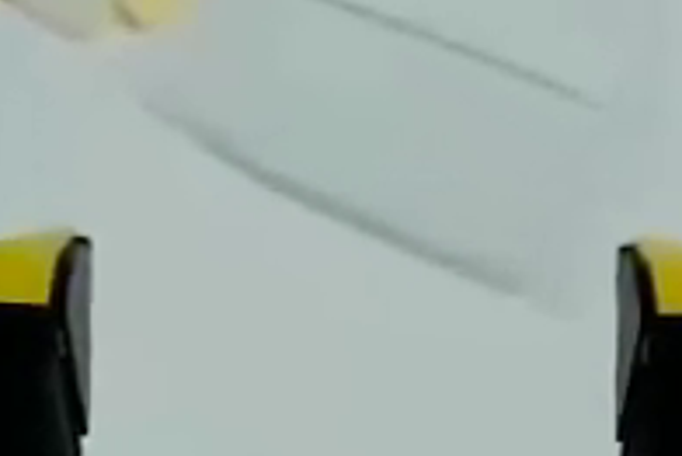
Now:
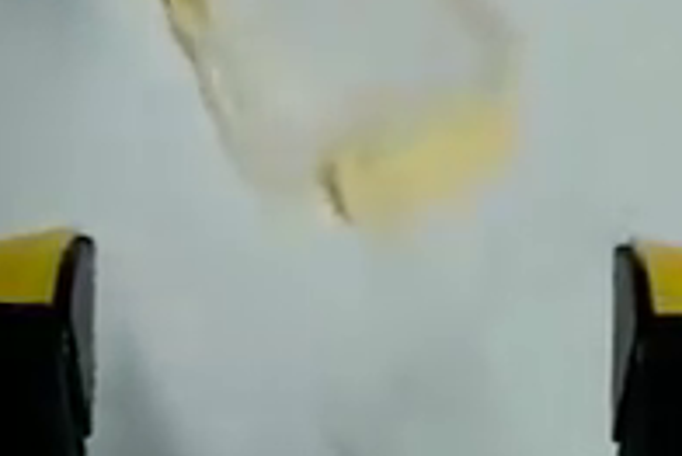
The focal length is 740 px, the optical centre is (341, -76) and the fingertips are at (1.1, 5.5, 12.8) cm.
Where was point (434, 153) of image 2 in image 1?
out of view
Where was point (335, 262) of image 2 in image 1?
[139, 54]
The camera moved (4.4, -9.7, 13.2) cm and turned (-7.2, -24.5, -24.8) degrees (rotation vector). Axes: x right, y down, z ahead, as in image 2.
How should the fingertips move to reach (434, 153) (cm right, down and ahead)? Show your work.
Match in image 1: out of view, so can't triangulate
Depth by eye ≈ 23.0 cm
Right of the camera ≈ 3.0 cm
Down from the camera ≈ 7.4 cm
From the fingertips = (right, down, depth) − fingertips = (3.0, 7.4, 23.0) − (1.1, 5.5, 12.8) = (1.9, 1.9, 10.2) cm
Would closing now pinch that exact spot? no
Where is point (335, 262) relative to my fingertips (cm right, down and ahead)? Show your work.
Match in image 1: (139, 54)
Lens distortion: too large to triangulate
Depth by eye ≈ 20.2 cm
Right of the camera ≈ -0.2 cm
Down from the camera ≈ 10.0 cm
From the fingertips = (right, down, depth) − fingertips = (-0.2, 10.0, 20.2) − (1.1, 5.5, 12.8) = (-1.3, 4.5, 7.4) cm
Would closing now pinch that exact spot? no
